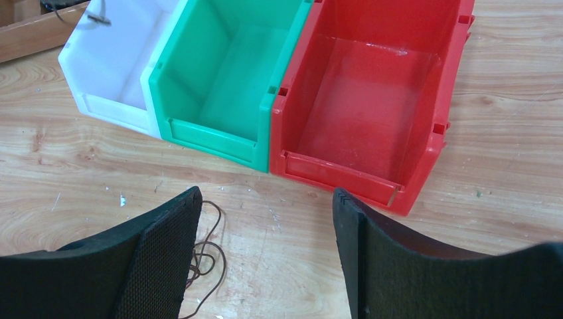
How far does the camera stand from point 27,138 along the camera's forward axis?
0.38 meters

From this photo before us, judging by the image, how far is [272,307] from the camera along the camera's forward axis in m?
0.25

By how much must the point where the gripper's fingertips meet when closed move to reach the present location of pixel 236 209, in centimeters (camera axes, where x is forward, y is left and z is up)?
(13.8, 3.7, -3.2)

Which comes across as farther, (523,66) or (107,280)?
(523,66)

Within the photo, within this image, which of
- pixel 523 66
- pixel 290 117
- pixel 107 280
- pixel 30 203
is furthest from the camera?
pixel 30 203

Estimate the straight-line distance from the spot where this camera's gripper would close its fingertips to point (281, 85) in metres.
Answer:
0.11

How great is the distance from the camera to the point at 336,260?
0.25m

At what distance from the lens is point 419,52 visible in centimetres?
28.7

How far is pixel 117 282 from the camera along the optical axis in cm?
7.2

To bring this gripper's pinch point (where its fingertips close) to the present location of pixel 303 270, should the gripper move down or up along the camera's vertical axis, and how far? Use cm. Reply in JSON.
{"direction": "down", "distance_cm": 8.2}

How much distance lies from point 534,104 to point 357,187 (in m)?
0.18

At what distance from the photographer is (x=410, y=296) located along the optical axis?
6.4 centimetres

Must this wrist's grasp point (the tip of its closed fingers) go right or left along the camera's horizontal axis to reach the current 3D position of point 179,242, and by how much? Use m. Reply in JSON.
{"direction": "left", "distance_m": 0.034}

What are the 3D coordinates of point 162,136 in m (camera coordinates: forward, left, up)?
(0.290, 0.119, 0.022)

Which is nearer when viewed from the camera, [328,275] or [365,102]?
[328,275]

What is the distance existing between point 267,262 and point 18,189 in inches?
13.25

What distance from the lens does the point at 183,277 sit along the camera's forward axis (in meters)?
0.12

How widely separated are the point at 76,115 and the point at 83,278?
0.39 m

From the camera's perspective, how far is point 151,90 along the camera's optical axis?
25.9 cm

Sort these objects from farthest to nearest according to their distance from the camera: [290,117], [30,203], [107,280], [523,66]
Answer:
[30,203]
[523,66]
[290,117]
[107,280]

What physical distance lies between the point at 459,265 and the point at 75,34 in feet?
1.24

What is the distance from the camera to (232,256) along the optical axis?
0.900ft

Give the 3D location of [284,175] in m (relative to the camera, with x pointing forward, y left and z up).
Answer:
(0.251, -0.005, -0.015)

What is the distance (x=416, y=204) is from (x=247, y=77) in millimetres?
218

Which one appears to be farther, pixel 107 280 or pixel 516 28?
pixel 516 28

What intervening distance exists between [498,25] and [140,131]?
14.89 inches

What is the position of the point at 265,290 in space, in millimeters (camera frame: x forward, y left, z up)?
(259, 12, -120)
